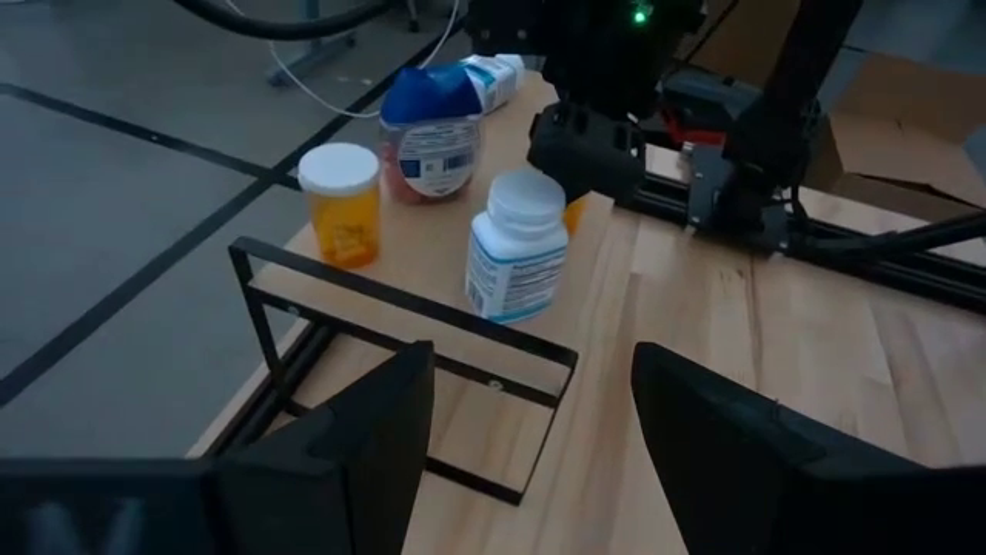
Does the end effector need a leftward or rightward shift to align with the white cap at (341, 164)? left
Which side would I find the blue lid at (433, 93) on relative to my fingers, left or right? left
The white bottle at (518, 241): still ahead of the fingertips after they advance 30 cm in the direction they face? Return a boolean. False
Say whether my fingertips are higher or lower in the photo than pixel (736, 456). Higher
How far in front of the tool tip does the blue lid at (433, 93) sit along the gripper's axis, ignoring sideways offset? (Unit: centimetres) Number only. 24.4
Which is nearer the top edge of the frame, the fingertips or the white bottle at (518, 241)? The white bottle at (518, 241)
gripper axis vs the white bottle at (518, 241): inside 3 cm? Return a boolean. True
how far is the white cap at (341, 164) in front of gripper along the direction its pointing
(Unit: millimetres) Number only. 193
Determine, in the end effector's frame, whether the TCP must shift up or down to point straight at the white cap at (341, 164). up
